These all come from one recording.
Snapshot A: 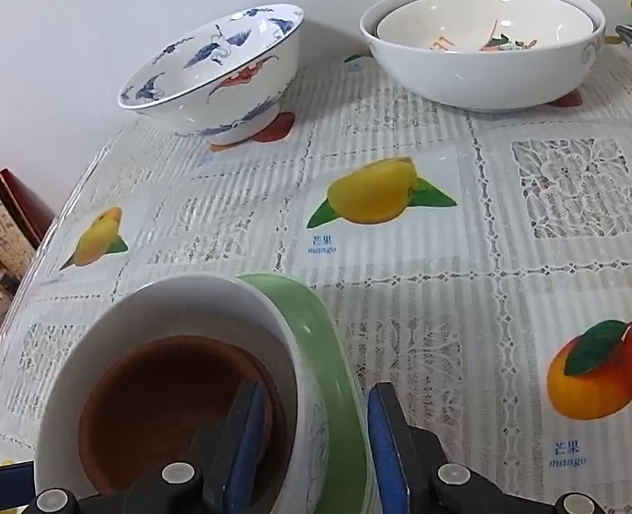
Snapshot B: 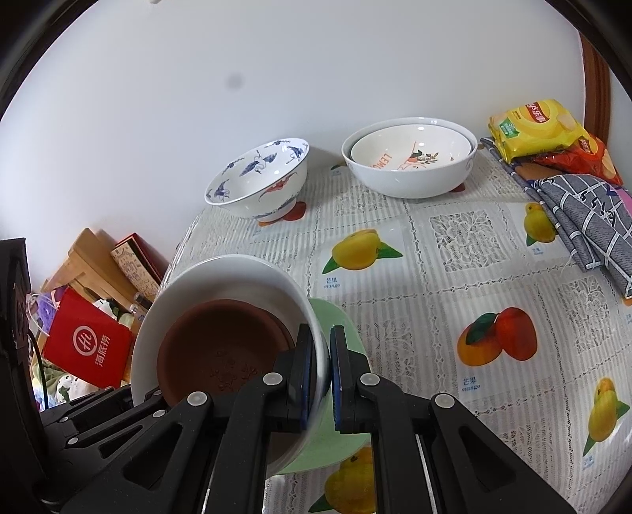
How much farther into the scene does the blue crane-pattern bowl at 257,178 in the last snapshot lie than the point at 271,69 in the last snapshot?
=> 12.0 cm
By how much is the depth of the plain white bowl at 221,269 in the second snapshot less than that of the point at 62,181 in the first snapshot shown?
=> 46.3 cm
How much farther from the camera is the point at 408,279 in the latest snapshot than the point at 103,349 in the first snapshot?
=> 7.5 cm
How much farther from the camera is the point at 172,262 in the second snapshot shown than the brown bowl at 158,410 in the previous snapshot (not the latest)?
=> 25.9 cm
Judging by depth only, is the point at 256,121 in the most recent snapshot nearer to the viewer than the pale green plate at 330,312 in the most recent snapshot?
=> no
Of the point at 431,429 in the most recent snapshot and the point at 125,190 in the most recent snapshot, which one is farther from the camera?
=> the point at 125,190 in the most recent snapshot
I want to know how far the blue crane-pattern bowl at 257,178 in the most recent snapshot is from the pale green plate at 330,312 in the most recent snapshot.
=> 34.2 cm
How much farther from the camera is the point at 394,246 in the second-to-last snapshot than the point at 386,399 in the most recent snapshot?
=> 16.2 cm
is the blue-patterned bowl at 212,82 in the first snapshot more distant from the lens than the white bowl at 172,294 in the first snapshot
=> yes
